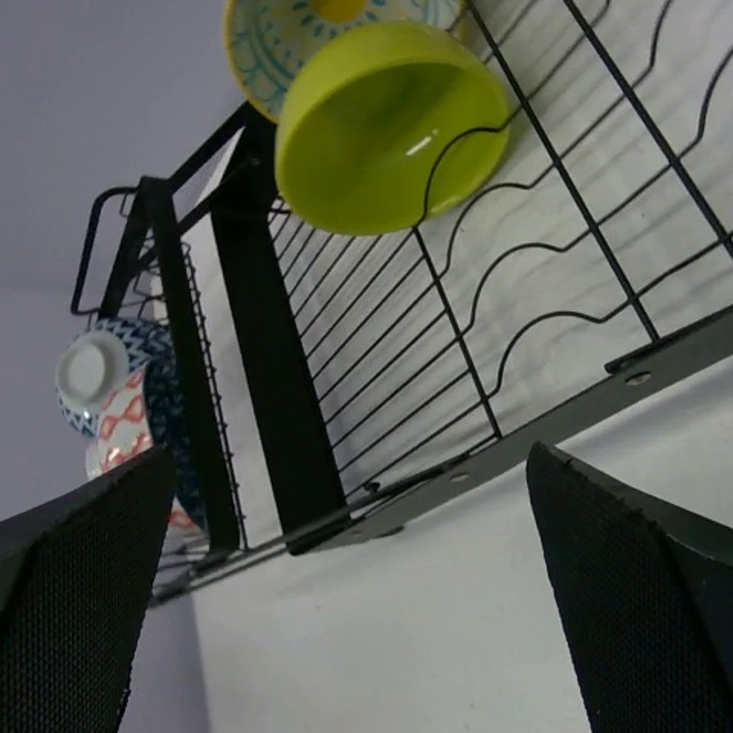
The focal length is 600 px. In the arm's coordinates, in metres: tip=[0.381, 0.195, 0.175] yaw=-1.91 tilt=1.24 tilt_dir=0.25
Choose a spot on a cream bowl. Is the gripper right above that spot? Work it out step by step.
Cream bowl: at (298, 34)
Going straight down, the gripper lands at: (691, 428)
Offset right in the picture ≈ -0.170 m
Offset up in the picture ≈ 0.216 m
Picture right, in the arm's axes = (cos(yaw), sin(yaw)) = (cos(-1.91), sin(-1.91)) = (-0.333, -0.943)
Picture up, in the arm's axes = (-sin(yaw), cos(yaw)) = (0.943, -0.333)
Move = offset right × picture right + offset up × picture up = -0.170 × (-0.333, -0.943) + 0.216 × (0.943, -0.333) = (0.260, 0.088) m
Goal = tip + move = (0.381, 0.195) + (0.260, 0.088) = (0.641, 0.283) m
Distance to move = √(0.260² + 0.088²) = 0.274 m
Lined up (within 0.02 m)? 0.274 ≥ 0.02, so no
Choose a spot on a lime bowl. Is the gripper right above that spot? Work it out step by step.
Lime bowl: at (385, 130)
Going straight down, the gripper lands at: (691, 428)
Offset right in the picture ≈ -0.115 m
Offset up in the picture ≈ 0.144 m
Picture right, in the arm's axes = (cos(yaw), sin(yaw)) = (cos(-1.91), sin(-1.91)) = (-0.333, -0.943)
Picture up, in the arm's axes = (-sin(yaw), cos(yaw)) = (0.943, -0.333)
Move = offset right × picture right + offset up × picture up = -0.115 × (-0.333, -0.943) + 0.144 × (0.943, -0.333) = (0.174, 0.060) m
Goal = tip + move = (0.381, 0.195) + (0.174, 0.060) = (0.555, 0.255) m
Distance to move = √(0.174² + 0.060²) = 0.184 m
Lined up (within 0.02 m)? 0.184 ≥ 0.02, so no
